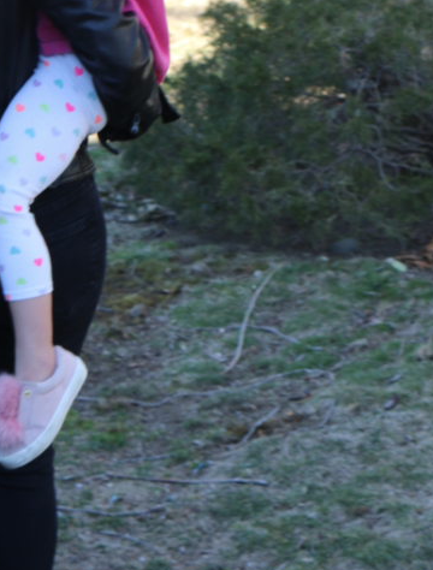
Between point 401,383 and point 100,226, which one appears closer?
point 100,226

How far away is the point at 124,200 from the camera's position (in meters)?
6.11

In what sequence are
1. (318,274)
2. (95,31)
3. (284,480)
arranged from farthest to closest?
1. (318,274)
2. (284,480)
3. (95,31)

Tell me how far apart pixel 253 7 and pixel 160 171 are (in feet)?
2.85

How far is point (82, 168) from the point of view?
202 centimetres

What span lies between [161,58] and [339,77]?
3.00 metres

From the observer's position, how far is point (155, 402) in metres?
3.98

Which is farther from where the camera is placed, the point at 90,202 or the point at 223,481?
the point at 223,481

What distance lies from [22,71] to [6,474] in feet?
2.35

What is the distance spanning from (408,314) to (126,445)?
49.0 inches

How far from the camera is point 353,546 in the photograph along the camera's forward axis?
2.93 m

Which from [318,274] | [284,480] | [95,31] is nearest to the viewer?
[95,31]

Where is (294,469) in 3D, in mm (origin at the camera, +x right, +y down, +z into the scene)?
(224, 532, 3342)

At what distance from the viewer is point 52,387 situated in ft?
6.43

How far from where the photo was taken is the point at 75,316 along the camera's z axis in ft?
6.68

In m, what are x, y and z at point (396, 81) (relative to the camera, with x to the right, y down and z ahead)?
(0.80, -0.90, 5.03)

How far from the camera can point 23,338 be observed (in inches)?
75.8

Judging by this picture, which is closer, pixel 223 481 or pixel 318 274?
pixel 223 481

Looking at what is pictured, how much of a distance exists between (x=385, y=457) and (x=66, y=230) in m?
1.64

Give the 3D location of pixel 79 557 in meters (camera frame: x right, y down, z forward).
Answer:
(-0.36, 0.71, 3.04)

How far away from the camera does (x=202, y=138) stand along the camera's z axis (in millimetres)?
5146

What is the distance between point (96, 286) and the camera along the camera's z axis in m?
2.07

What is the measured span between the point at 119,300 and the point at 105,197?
1.49 m
